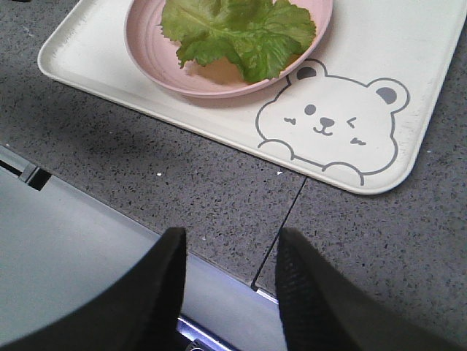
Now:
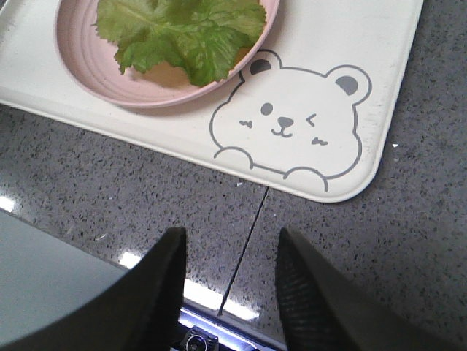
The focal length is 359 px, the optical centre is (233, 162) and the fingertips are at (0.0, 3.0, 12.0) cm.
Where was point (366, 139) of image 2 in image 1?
[402, 143]
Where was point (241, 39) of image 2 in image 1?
[293, 46]
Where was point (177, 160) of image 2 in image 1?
[223, 147]
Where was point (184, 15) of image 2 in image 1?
[242, 24]
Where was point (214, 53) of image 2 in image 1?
[268, 55]
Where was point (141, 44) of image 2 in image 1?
[203, 42]
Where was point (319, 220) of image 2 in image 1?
[353, 211]
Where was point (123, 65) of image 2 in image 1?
[184, 59]
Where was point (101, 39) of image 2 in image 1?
[164, 37]
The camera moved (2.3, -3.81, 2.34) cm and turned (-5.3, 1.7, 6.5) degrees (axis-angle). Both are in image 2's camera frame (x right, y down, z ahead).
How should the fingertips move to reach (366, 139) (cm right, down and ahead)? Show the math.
Match in image 1: (402, 143)
Lens distortion: small
Corrected for the turn = (402, 143) rotated by (5.3, -1.7, -6.5) degrees = (386, 92)
Shift in y = 92 - 139 = -47 px
Pixels from centre = 92 - 162 = -70 px
Depth = (focal length · move down - pixels from centre · move ahead) / shift = (359 · (-3.81) - (-70) · 2.34) / (-47) = (-1367.79 - (-163.8)) / (-47) = -1203.99 / (-47) = 25.6 cm
Right of the camera = (x - centre x) · depth / focal length = (366 - 233) · 25.6 / 359 = 9.5 cm
Down from the camera = (y - centre y) · depth / focal length = (139 - 162) · 25.6 / 359 = -1.6 cm
Offset = (right, down, depth) - fingertips = (9.5, -1.6, 25.6) - (0.0, 3.0, 12.0) = (9.5, -4.6, 13.6) cm
Between the fingers? no
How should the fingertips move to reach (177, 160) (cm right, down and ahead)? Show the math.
Match in image 1: (223, 147)
Lens distortion: small
Corrected for the turn = (223, 147) rotated by (5.3, -1.7, -6.5) degrees = (209, 115)
Shift in y = 115 - 160 = -45 px
Pixels from centre = 115 - 162 = -47 px
Depth = (focal length · move down - pixels from centre · move ahead) / shift = (359 · (-3.81) - (-47) · 2.34) / (-45) = (-1367.79 - (-109.98)) / (-45) = -1257.81 / (-45) = 28.0 cm
Right of the camera = (x - centre x) · depth / focal length = (177 - 233) · 28.0 / 359 = -4.4 cm
Down from the camera = (y - centre y) · depth / focal length = (160 - 162) · 28.0 / 359 = -0.2 cm
Offset = (right, down, depth) - fingertips = (-4.4, -0.2, 28.0) - (0.0, 3.0, 12.0) = (-4.4, -3.2, 16.0) cm
Between the fingers? no
